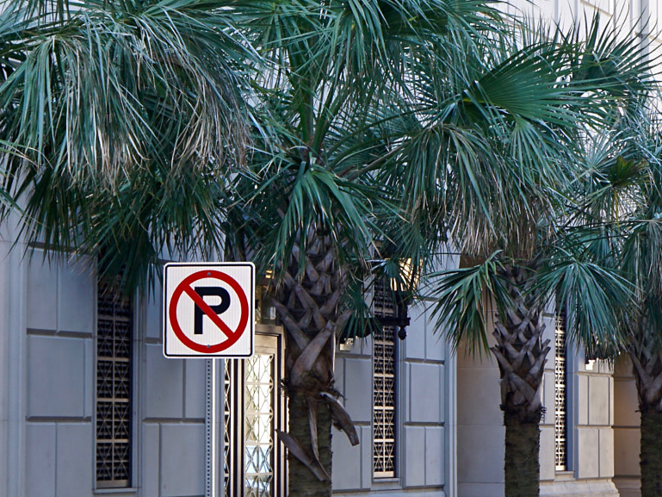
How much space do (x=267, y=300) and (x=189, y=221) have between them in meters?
5.28

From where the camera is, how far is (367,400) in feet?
66.9

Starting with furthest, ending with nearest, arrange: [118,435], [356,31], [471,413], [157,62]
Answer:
[471,413] > [118,435] > [356,31] > [157,62]

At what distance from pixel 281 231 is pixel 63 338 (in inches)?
102

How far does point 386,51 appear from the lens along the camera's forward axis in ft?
44.9

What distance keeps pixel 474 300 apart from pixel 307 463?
3.54 meters

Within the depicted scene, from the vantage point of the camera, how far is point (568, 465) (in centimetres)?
2615

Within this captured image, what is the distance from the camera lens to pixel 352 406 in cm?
2009

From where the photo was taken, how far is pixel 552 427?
999 inches

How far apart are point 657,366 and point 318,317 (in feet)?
26.8

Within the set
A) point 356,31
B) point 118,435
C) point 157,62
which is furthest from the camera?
point 118,435

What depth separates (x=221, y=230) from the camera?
570 inches

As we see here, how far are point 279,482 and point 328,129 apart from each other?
527 cm

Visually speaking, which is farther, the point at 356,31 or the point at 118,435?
the point at 118,435

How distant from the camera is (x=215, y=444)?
12.9 m

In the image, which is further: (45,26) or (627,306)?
(627,306)

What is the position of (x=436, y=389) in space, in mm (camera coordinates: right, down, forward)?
(1213, 1638, 22390)

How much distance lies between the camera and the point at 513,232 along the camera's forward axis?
15.0m

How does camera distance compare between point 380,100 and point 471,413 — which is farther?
point 471,413

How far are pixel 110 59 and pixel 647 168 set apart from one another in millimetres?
10702

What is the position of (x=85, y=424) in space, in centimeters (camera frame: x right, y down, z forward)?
(-201, 144, 1568)

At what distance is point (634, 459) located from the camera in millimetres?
28121

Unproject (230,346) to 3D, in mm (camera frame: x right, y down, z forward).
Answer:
(-681, 663, 12944)
